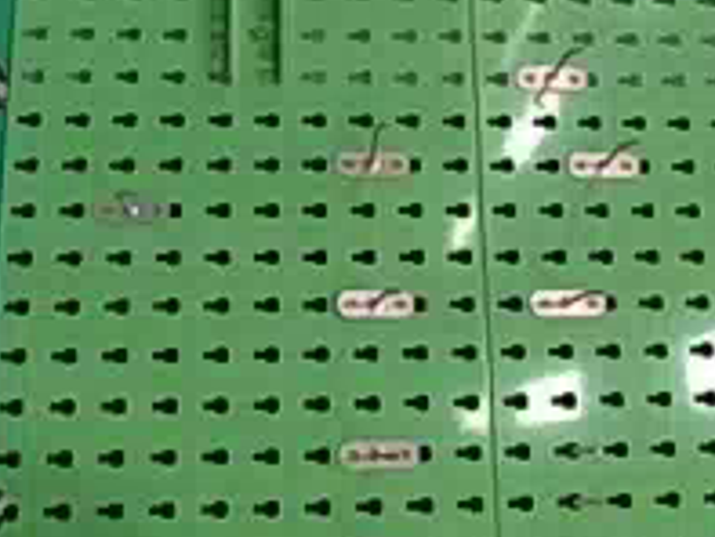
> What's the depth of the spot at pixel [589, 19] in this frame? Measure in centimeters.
88.8 cm
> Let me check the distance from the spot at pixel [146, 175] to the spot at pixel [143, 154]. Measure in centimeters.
2.4 cm
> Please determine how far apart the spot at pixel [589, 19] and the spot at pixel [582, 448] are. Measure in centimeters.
47.1 cm
